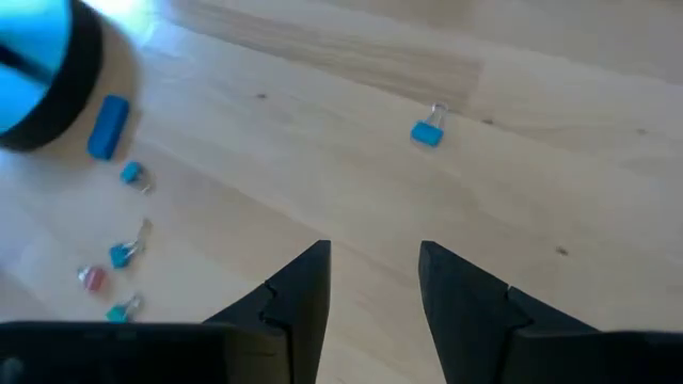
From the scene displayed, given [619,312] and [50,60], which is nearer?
[619,312]

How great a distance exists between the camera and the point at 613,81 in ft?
0.555

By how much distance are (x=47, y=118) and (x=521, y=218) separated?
344mm

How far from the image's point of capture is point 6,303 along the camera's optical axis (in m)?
0.279

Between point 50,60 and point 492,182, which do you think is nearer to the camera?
point 492,182

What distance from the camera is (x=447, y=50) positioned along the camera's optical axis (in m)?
0.199

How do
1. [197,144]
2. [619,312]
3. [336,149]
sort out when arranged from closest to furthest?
[619,312] → [336,149] → [197,144]

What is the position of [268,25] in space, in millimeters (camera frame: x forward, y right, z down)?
(243, -54, -121)

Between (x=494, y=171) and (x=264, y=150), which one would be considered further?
(x=264, y=150)

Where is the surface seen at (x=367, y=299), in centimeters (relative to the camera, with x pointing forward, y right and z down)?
(18.6, 1.2, 5.6)

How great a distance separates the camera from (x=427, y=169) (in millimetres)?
190

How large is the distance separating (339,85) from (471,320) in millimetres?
176

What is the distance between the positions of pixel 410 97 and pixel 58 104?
27.1 centimetres

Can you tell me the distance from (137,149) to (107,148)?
2.5 cm

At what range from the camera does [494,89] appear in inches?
7.35

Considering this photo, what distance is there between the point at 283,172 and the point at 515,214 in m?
0.136

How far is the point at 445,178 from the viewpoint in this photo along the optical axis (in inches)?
7.33

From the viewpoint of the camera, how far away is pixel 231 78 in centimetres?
24.6

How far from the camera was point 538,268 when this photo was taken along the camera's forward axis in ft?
0.537

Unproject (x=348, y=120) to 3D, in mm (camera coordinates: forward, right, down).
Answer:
(212, 2, -46)

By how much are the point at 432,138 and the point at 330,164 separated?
6.2cm

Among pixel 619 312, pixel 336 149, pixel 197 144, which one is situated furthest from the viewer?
pixel 197 144

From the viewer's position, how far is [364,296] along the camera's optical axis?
0.615 ft
